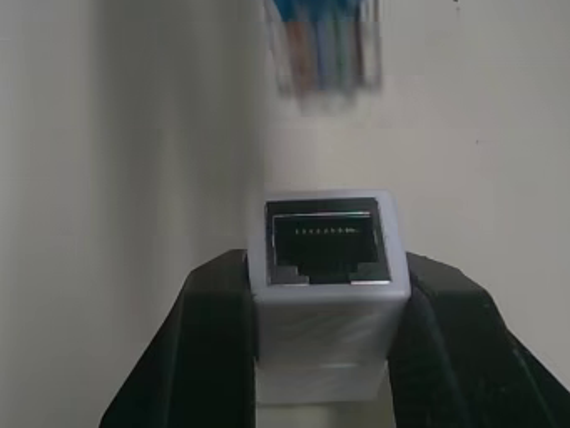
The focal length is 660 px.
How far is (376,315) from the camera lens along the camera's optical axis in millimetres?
85

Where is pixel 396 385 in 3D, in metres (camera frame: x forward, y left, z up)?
(0.087, -0.015, -0.023)

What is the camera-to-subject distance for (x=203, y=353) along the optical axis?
2.74 inches

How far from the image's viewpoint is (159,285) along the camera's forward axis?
115 mm

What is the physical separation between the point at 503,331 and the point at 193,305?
0.114 feet

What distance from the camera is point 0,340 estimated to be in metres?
0.110

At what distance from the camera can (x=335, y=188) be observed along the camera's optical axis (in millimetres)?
125

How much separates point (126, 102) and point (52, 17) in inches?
1.06

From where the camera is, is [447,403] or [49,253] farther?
[49,253]

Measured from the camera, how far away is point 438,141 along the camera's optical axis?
0.129m

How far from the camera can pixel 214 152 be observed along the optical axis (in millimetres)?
126

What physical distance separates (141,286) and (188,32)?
0.055 metres

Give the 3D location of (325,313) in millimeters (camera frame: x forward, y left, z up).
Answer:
(84, -5, -13)

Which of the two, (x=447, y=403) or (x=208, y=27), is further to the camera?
(x=208, y=27)

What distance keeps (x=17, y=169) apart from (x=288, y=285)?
67 millimetres

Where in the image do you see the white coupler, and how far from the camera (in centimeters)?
(326,293), 8.2 centimeters

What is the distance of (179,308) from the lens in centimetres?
7.6

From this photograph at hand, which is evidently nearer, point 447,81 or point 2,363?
point 2,363
